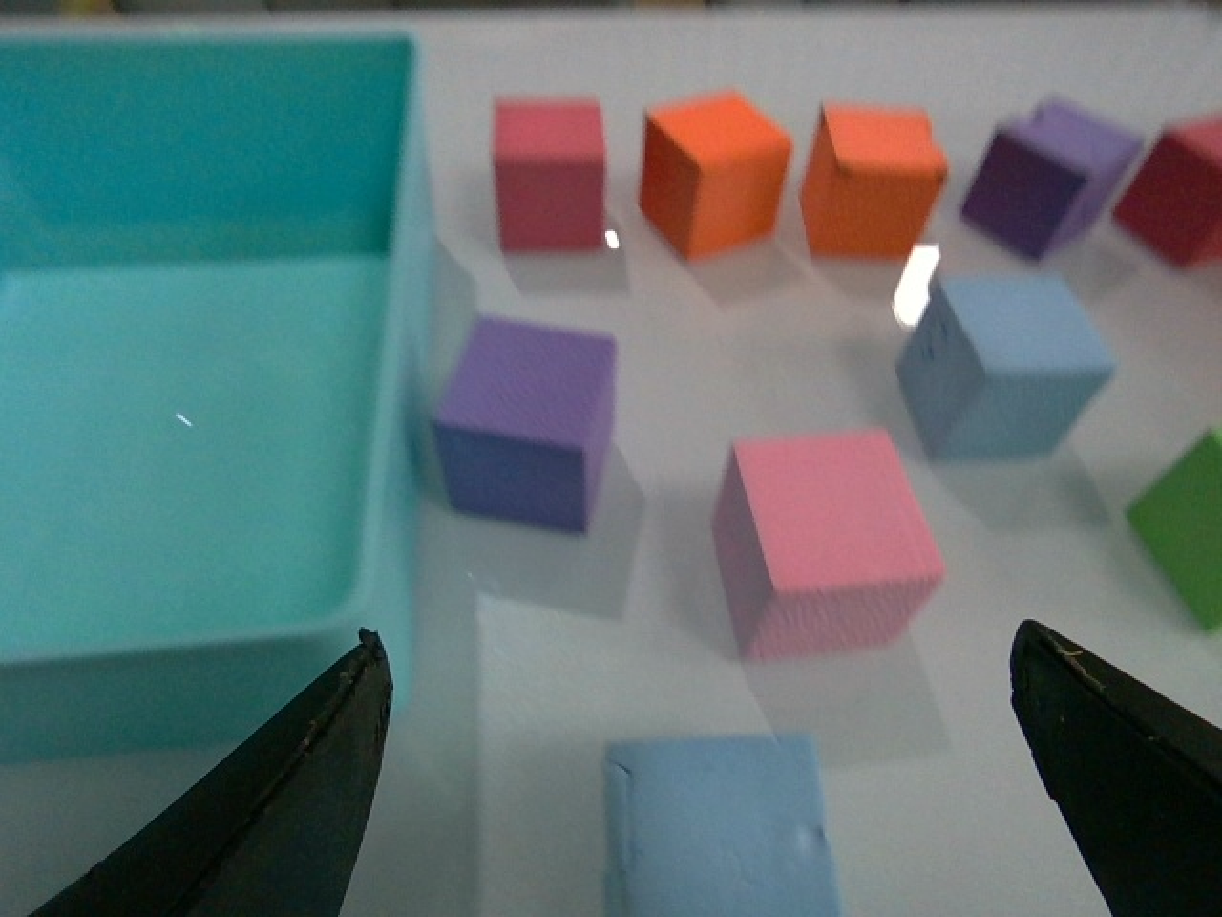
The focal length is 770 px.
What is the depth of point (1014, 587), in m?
0.32
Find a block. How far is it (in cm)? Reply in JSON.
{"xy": [829, 562], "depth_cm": 24.5}
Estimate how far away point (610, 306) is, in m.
0.41
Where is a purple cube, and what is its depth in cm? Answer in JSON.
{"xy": [1054, 163], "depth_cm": 41.3}
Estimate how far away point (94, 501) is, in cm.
32.5
